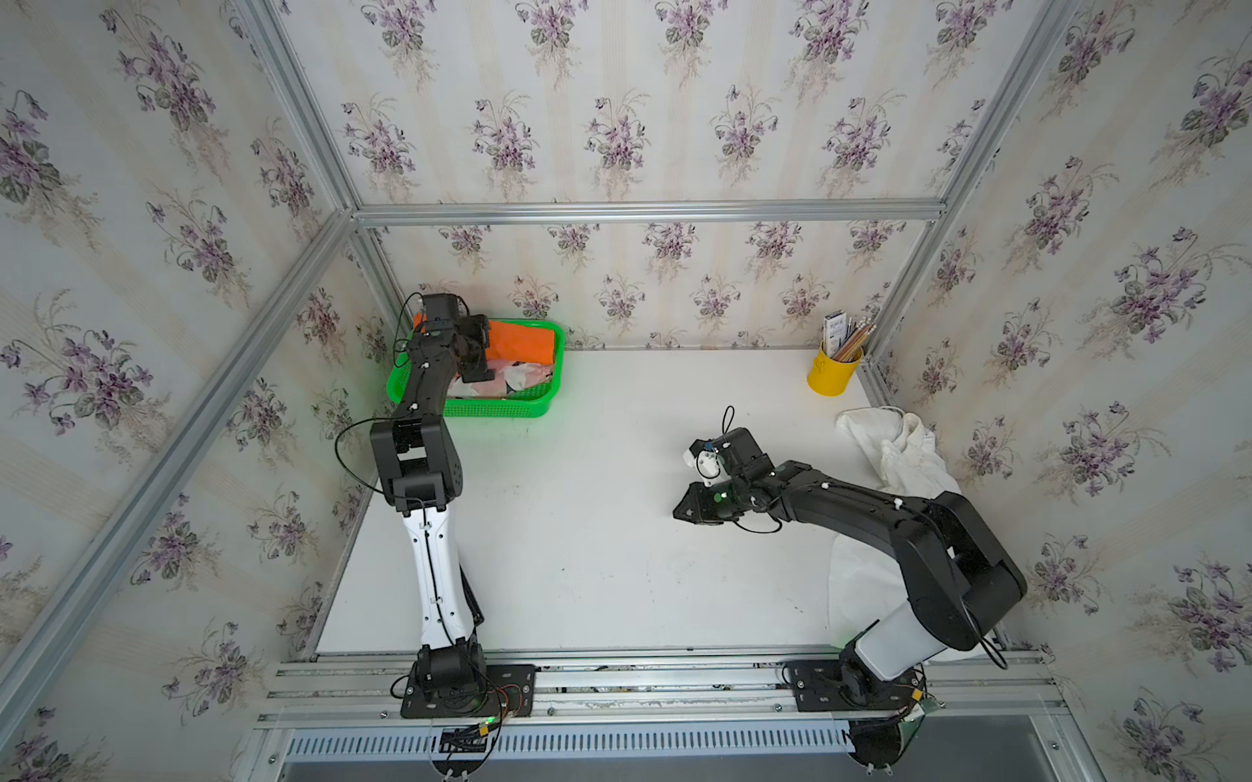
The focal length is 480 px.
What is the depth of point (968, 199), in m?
0.937
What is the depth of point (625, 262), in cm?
109.5
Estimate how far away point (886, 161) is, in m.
0.920
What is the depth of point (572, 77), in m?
0.815
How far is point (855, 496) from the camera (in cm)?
56.6
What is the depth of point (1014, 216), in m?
0.823
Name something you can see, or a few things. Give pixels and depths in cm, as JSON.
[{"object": "pencils in cup", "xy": [844, 337], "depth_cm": 109.2}, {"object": "yellow pen cup", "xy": [828, 376], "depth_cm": 111.9}]
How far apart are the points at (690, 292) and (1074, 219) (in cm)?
68.6
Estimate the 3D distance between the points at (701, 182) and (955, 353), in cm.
63.4
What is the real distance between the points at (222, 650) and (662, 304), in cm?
100.9
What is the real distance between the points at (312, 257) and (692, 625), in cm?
92.1
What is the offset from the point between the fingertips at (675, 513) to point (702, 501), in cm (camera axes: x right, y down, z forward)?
3.6, -4.2, -9.1
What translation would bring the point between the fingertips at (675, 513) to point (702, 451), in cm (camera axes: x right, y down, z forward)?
4.3, -12.0, -4.3
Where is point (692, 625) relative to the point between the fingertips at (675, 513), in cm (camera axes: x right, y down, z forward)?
2.3, 18.0, -6.0
